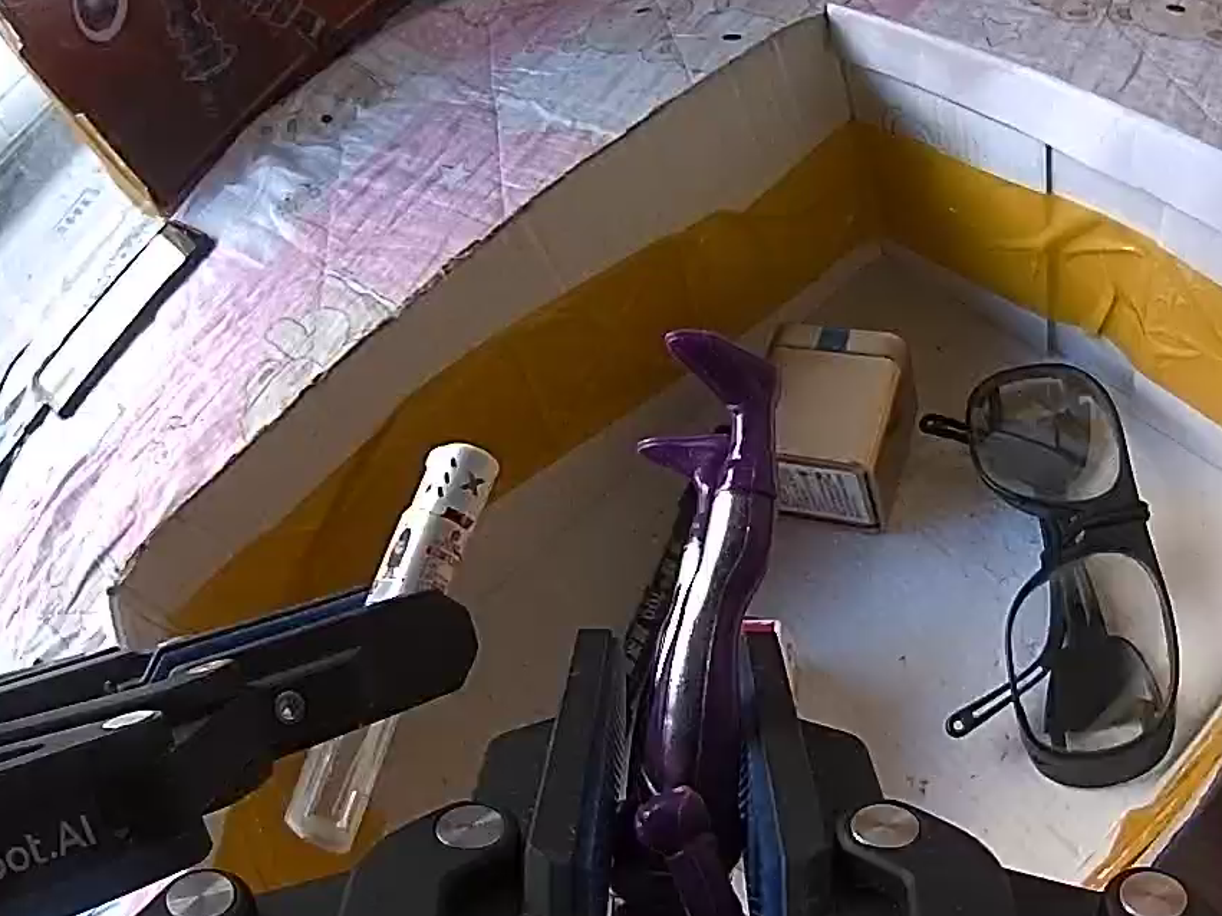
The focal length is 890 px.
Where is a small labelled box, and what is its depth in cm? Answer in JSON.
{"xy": [843, 404], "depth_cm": 27.2}
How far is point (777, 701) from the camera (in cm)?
10.0
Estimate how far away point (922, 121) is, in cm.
27.5
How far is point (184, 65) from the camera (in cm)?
60.3
